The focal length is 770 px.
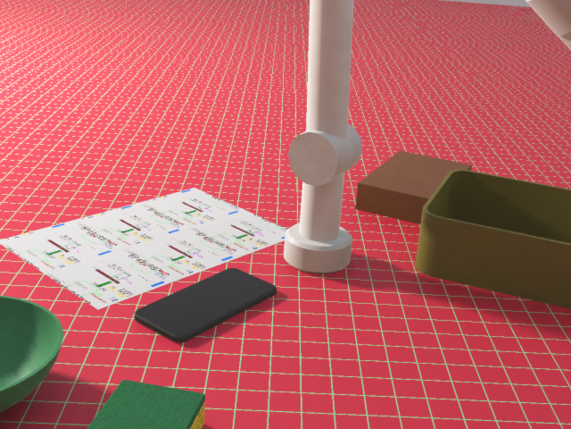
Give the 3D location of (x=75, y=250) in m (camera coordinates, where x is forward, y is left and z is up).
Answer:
(0.899, 0.243, -0.042)

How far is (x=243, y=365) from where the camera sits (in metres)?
0.70

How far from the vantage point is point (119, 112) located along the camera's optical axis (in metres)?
1.46

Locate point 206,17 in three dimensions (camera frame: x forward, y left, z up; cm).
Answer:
(260.9, 26.7, 66.7)

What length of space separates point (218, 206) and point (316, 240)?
219mm

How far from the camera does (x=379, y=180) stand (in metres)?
1.07

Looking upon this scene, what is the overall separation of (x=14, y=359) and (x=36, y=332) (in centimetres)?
2.8

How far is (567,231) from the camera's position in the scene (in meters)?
1.00

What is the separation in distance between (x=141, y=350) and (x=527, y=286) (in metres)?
0.43

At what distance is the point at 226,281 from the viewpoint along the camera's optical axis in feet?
2.73

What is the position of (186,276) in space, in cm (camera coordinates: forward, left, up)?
(85.5, 11.0, -6.9)

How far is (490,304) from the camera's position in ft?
2.74

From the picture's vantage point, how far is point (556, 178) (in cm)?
125.6

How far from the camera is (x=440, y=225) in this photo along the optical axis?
0.86 meters

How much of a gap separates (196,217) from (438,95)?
93.2 cm

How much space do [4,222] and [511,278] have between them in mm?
614

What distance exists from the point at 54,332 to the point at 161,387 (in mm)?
113

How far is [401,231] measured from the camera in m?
1.01
